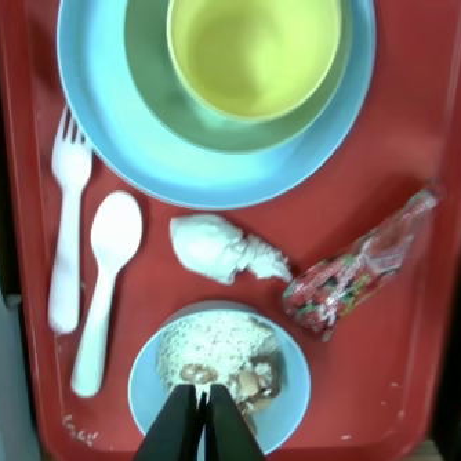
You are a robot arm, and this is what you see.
Robot, how far are your fingertips from the pale blue round plate at 199,178? No need to be exact. Spell it out.
twenty-one centimetres
What's the forward offset of the bowl at 279,418 from the fingertips along the tool axis? No need to be exact. Spell it out.
sixteen centimetres
In gripper terms, how much left/right and up/down until the tool tip points at the bowl at 279,418? No need to be exact. Spell it out.
five centimetres to the right, seventeen centimetres down
Moving forward 51 centimetres along where it's aimed, does the hand stay short of the white spoon at 116,229? Return a boolean.
false
How far sideways must you move the gripper to be aligned with the white spoon at 116,229? No need to be exact. Spell it out.
six centimetres to the left
